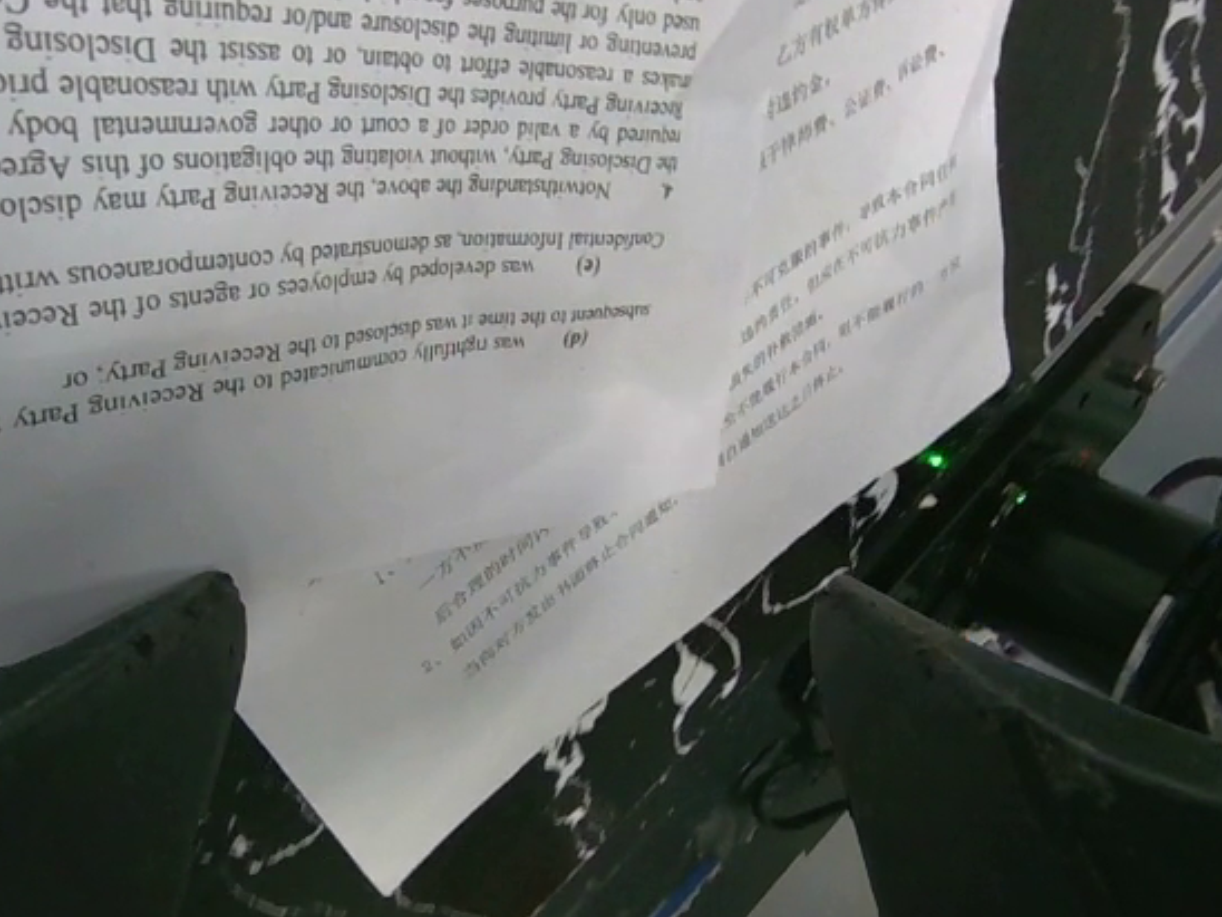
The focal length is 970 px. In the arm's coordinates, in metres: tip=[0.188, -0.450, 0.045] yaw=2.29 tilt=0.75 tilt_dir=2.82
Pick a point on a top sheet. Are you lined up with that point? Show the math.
Top sheet: at (170, 246)
Spot straight below the gripper: (426, 514)
Offset right in the image ≈ -0.035 m
Offset up in the image ≈ 0.054 m
Image right, in the arm's axes = (cos(yaw), sin(yaw)) = (cos(2.29), sin(2.29)) = (-0.659, 0.752)
Image up, in the arm's axes = (-sin(yaw), cos(yaw)) = (-0.752, -0.659)
Move = offset right · image right + offset up · image up = -0.035 · (-0.659, 0.752) + 0.054 · (-0.752, -0.659) = (-0.018, -0.062) m
New position = tip + move = (0.188, -0.450) + (-0.018, -0.062) = (0.170, -0.512) m
Distance to move = √((-0.018)² + (-0.062)²) = 0.065 m
Lined up (within 0.02 m)? 0.065 ≥ 0.02, so no
